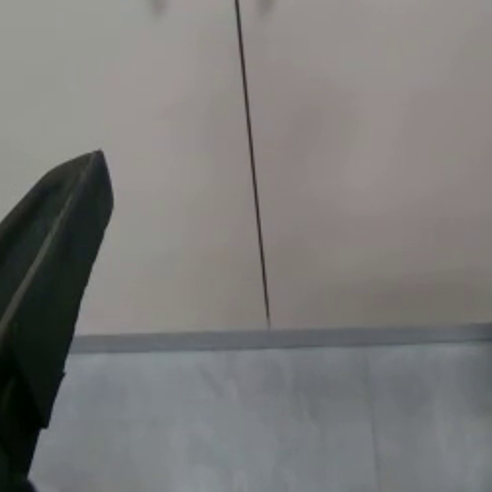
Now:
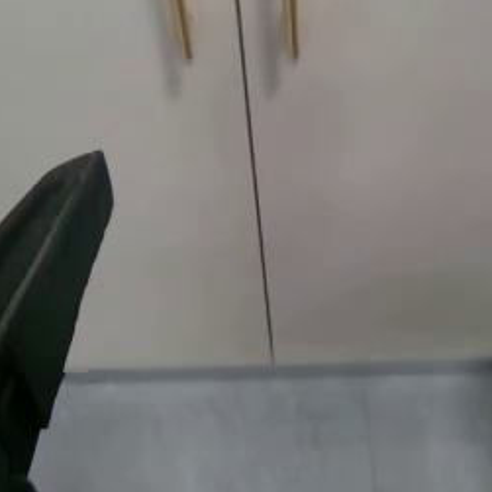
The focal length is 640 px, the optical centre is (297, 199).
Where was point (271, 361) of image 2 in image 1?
[268, 326]
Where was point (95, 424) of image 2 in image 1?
[81, 397]
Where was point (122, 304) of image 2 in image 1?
[108, 263]
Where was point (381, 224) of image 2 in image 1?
[384, 171]
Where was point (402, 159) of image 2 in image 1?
[407, 95]
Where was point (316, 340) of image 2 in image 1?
[315, 303]
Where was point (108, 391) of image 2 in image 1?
[96, 363]
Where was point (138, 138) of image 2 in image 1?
[120, 69]
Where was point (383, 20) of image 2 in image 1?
out of view
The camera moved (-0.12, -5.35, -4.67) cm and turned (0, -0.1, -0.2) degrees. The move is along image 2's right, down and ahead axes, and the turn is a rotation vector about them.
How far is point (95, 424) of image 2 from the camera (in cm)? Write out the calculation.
Same point in image 1: (81, 397)
Lens distortion: small
Without the rotation = (81, 397) rotated by (0, 0.1, 0.2) degrees = (82, 396)
Parallax in y = 396 − 424 = -28 px
Pixels from centre = 396 − 199 = 197 px
Depth = (focal length × move down − pixels from centre × move ahead) / parallax = (640 × (-5.35) − 197 × (-4.67)) / (-28) = (-3424 − (-919.99)) / (-28) = -2504.01 / (-28) = 89.4 cm
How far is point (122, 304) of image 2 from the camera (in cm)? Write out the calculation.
Same point in image 1: (108, 263)
Lens distortion: small
Without the rotation = (108, 263) rotated by (0, 0.1, 0.2) degrees = (109, 262)
Parallax in y = 262 − 304 = -42 px
Pixels from centre = 262 − 199 = 63 px
Depth = (focal length × move down − pixels from centre × move ahead) / parallax = (640 × (-5.35) − 63 × (-4.67)) / (-42) = (-3424 − (-294.21)) / (-42) = -3129.79 / (-42) = 74.5 cm
